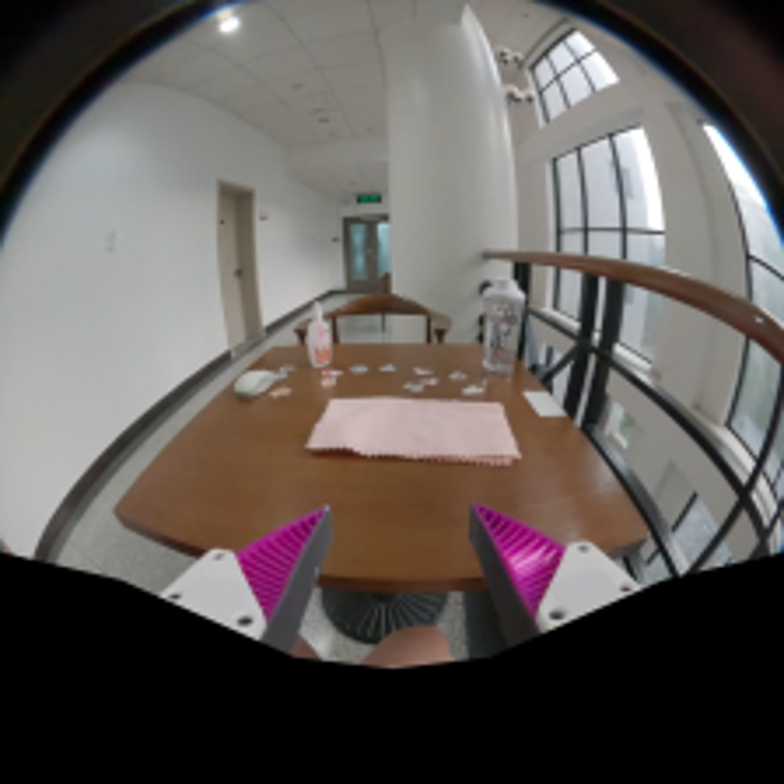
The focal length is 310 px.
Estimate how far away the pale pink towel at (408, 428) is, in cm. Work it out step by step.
Real size ≈ 29.9 cm
Edge pixels: (321, 423), (513, 434)
Apparent size = √((513 − 321)² + (434 − 423)²) = 192 px
Depth = focal length × real size ÷ apparent size = 310 × 29.9 ÷ 192 = 48.3 cm
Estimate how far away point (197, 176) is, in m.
1.938
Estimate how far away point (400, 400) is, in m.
0.539
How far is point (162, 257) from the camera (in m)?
1.834
